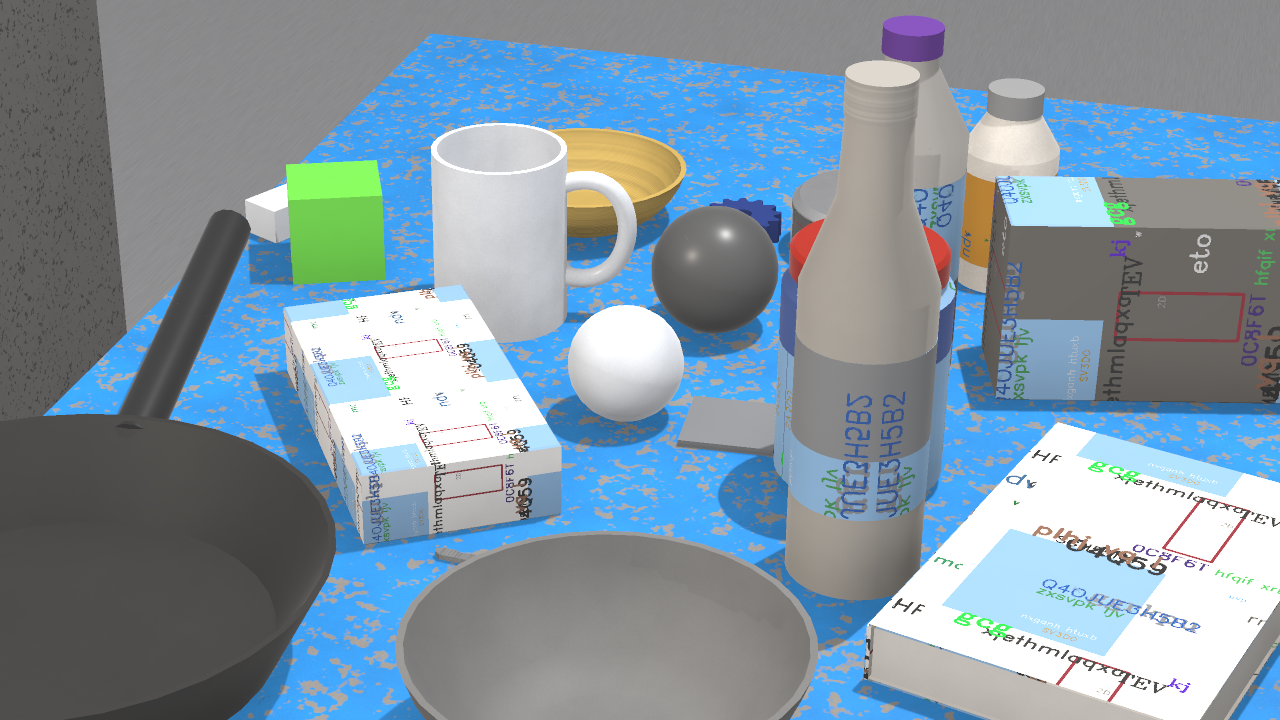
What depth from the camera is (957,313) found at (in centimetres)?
131.3

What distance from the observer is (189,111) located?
318.6 cm

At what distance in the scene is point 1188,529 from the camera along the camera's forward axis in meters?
1.06

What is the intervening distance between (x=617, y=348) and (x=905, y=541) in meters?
0.19

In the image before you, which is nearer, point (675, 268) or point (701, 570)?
point (701, 570)

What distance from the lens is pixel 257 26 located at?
348.1 cm

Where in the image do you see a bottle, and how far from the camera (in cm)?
(865, 357), 100.6 cm

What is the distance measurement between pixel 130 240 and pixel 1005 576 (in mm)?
1958

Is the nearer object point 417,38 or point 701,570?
point 701,570

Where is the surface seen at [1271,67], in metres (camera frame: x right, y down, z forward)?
(0.875, -0.405, 3.388)

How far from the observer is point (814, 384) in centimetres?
102.3

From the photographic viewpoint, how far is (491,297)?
49.71 inches

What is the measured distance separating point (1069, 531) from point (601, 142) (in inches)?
19.21

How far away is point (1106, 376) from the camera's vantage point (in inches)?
48.00

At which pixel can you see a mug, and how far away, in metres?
(515, 225), 1.245 metres

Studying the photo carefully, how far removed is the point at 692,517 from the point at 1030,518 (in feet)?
0.51

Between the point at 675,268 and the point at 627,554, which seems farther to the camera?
the point at 675,268

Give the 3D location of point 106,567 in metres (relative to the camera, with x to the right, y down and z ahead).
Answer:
(-0.233, 0.091, 1.068)

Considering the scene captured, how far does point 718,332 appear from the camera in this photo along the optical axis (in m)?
1.28
